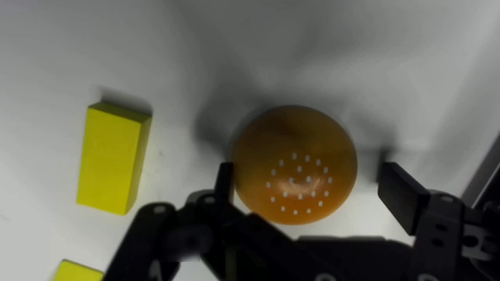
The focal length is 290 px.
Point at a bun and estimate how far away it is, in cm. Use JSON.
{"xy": [292, 168], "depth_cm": 14.0}
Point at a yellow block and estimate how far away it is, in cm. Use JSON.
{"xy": [111, 157], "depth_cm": 14.8}
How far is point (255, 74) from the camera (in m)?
0.146
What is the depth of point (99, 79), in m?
0.150
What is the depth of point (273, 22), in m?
0.137
